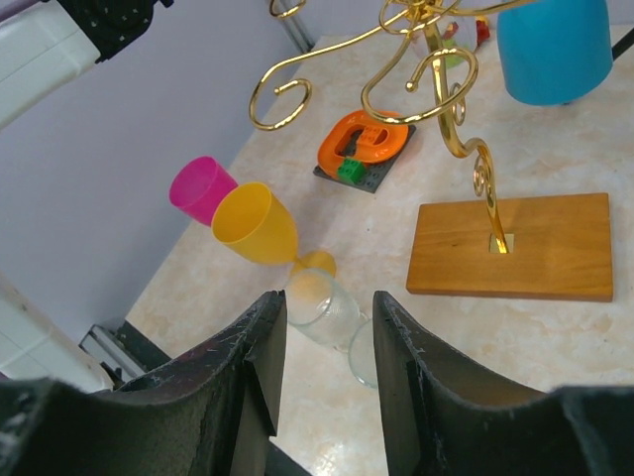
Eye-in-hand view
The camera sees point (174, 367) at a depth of 8 cm.
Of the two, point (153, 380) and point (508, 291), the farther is point (508, 291).
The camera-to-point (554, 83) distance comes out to 33 cm.
